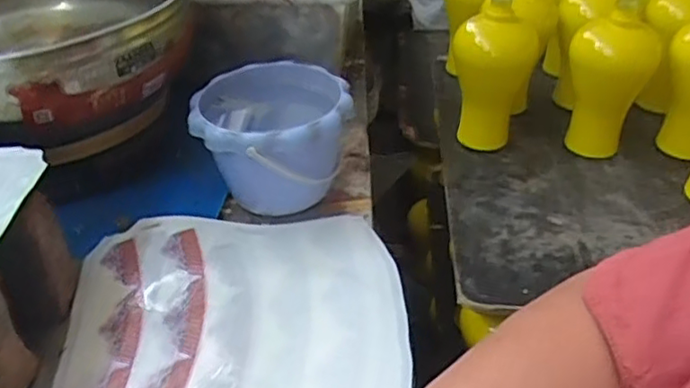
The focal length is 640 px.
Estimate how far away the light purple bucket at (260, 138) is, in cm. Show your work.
Edge pixels: (187, 117), (352, 117)
Real size ≈ 17.0 cm
Apparent size = 352 − 187 = 165 px
Depth = focal length × real size / apparent size = 640 × 17.0 / 165 = 65.9 cm
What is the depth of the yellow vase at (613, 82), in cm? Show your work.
Edge pixels: (635, 12), (568, 148)
Real size ≈ 20.2 cm
Apparent size = √((635 − 568)² + (148 − 12)²) = 152 px
Depth = focal length × real size / apparent size = 640 × 20.2 / 152 = 85.1 cm
